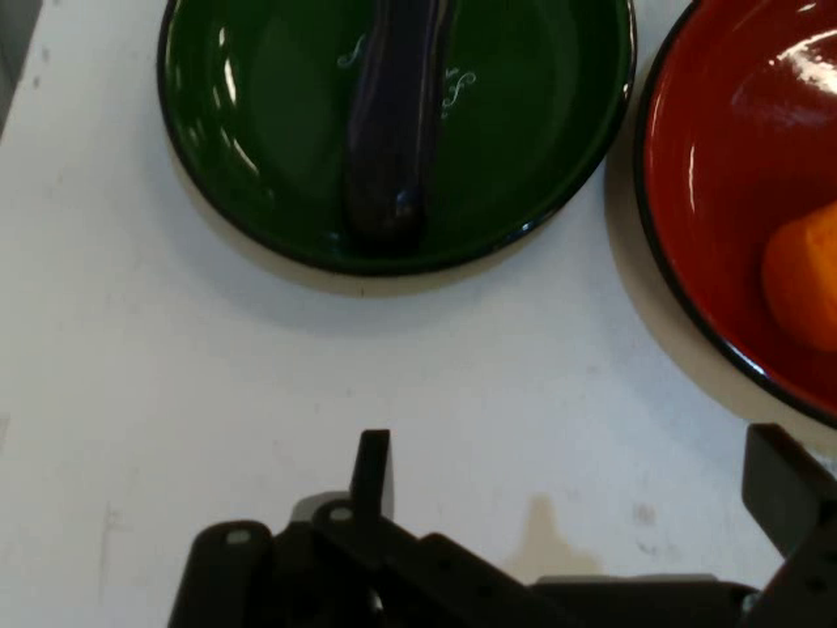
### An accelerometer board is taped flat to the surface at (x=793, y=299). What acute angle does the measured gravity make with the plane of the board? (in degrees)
14

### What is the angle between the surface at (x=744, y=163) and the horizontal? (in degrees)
3

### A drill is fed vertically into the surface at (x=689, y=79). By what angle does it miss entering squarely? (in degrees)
54

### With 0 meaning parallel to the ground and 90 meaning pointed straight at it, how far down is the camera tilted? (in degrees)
76

